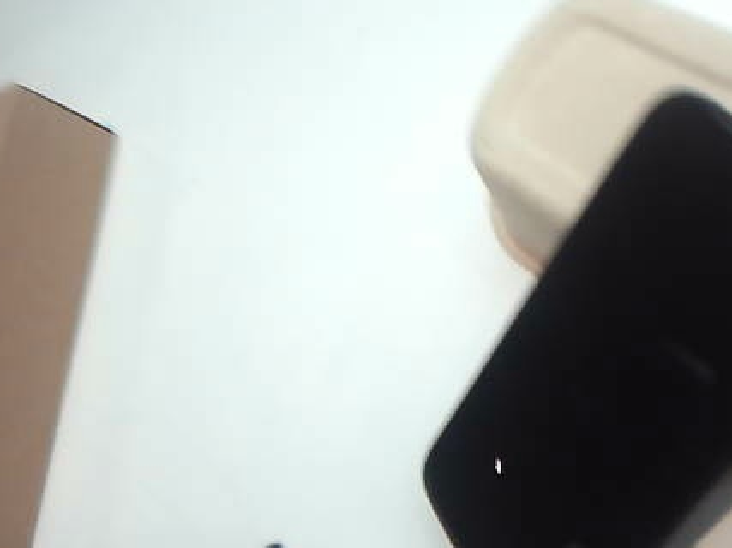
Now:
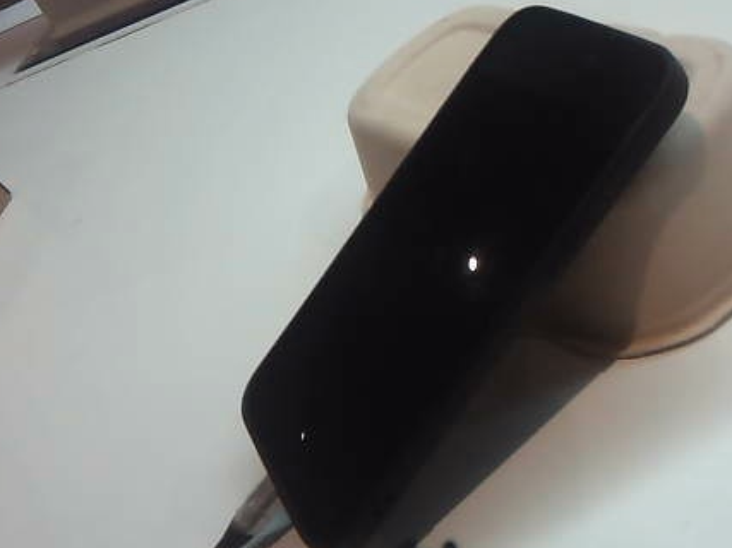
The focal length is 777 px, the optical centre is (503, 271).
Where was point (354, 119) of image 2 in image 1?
[478, 159]
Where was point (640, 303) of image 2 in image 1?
out of view
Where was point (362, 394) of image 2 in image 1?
[543, 531]
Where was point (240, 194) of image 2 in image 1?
[351, 166]
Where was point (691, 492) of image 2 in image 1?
out of view
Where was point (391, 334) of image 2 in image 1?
[565, 477]
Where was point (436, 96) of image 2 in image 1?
[568, 148]
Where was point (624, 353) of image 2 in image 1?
out of view
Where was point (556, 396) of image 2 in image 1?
[725, 490]
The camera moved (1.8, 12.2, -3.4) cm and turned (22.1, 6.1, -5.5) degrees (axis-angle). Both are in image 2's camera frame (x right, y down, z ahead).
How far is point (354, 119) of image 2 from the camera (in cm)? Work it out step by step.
Same point in image 1: (478, 159)
Lens distortion: small
Without the rotation = (478, 159) rotated by (-22.1, -6.1, 5.5) degrees = (389, 457)
Shift in y = 457 - 119 = 338 px
Pixels from centre = 457 - 271 = 186 px
Depth = (focal length · move down - pixels from centre · move ahead) / shift = (777 · 12.2 - 186 · (-3.4)) / 338 = (9479.4 - (-632.4)) / 338 = 10111.8 / 338 = 29.9 cm
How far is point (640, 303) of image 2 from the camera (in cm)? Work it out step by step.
Same point in image 1: out of view, so can't triangulate
Estimated depth ≈ 22.9 cm
